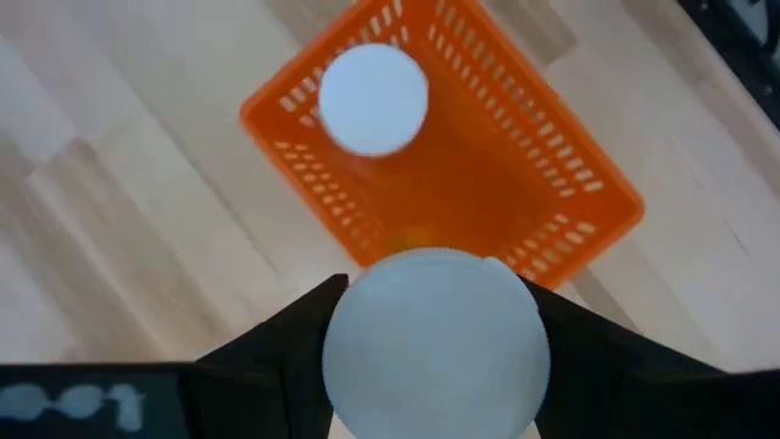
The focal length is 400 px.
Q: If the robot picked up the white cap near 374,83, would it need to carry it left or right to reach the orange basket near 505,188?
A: Right
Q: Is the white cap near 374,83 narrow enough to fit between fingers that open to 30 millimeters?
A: No
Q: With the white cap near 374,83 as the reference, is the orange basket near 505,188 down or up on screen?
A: Down
